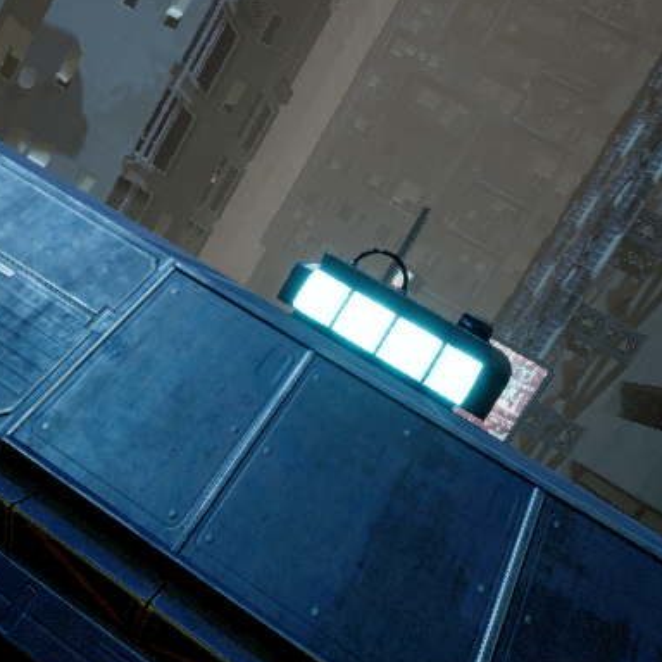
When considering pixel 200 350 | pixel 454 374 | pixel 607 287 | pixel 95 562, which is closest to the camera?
pixel 95 562

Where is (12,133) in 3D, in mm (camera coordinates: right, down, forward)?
(-9958, -6136, 16520)

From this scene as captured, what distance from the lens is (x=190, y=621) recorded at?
1.53m

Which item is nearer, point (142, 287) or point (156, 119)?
point (142, 287)

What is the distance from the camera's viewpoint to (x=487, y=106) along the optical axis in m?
39.9

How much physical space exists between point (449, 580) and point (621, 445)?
45.2 feet

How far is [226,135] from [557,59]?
87.8 feet

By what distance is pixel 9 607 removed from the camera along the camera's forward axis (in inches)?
62.1

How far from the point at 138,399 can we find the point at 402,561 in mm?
1018

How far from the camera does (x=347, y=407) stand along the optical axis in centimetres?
201

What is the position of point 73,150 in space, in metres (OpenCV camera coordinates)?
(-7.84, -5.43, 16.19)

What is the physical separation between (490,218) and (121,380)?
3902 centimetres

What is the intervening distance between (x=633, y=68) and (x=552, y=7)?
6781 mm

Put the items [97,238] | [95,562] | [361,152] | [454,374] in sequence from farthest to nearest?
[361,152], [454,374], [97,238], [95,562]

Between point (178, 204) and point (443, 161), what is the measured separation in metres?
22.4

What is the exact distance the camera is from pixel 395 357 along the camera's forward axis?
3034 millimetres

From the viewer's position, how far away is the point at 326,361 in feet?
6.88

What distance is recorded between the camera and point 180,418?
72.1 inches

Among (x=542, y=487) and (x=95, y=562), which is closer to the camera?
(x=95, y=562)

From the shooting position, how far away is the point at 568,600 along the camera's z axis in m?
1.82

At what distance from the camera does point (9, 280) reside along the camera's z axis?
1954mm

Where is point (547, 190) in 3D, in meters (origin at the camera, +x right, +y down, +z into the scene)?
(13.86, -9.07, 37.82)

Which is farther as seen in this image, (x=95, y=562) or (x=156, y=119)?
(x=156, y=119)
